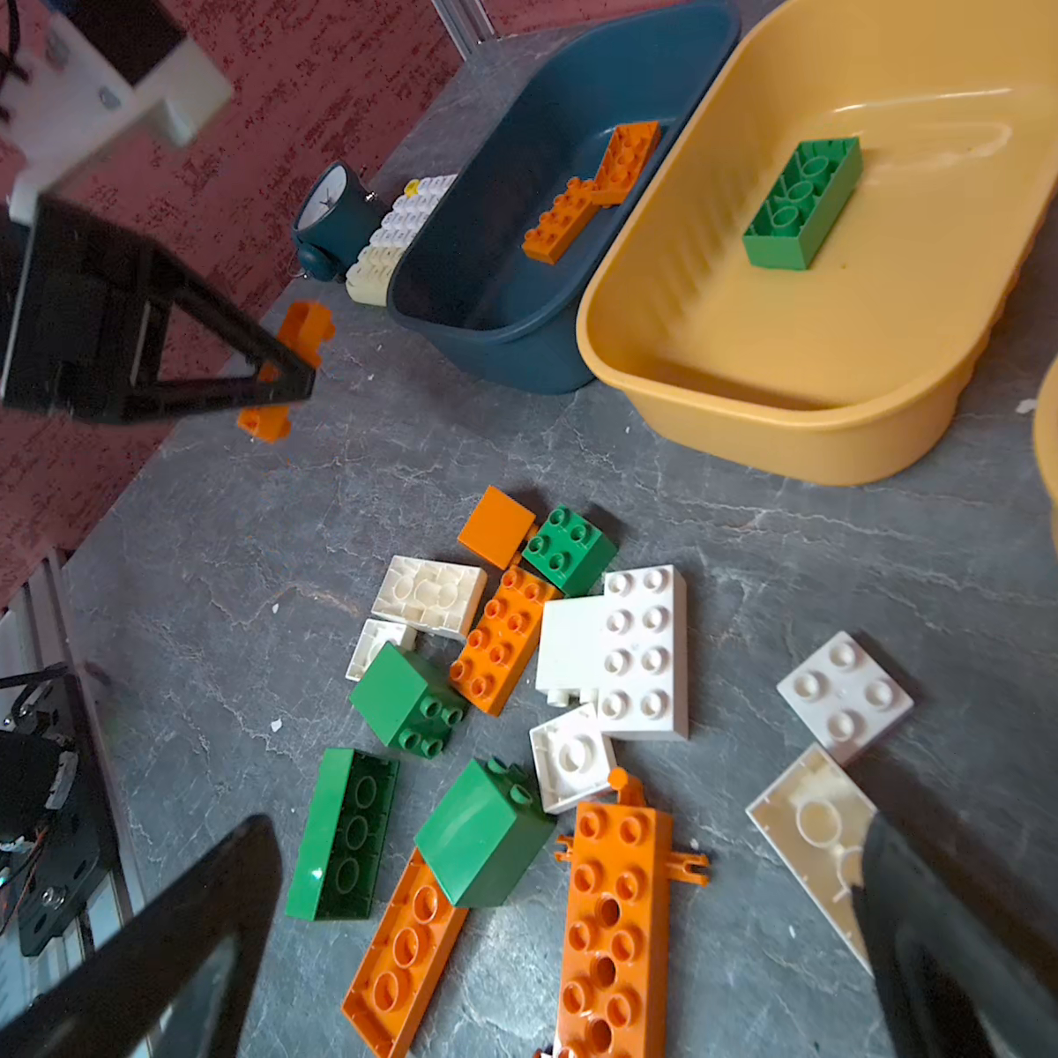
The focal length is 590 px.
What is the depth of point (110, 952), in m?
0.07
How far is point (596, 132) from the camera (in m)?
0.45
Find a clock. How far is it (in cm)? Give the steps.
Location: (337, 222)
Edge pixels: (304, 269), (361, 184)
Size in pixels = sqrt((361 - 304)^2 + (269 - 184)^2) = 102 px
Physical size ≈ 9.1 cm
Distance from the camera = focal length * physical size / size in pixels = 590 * 9.1 / 102 = 52.6 cm
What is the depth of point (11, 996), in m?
0.36
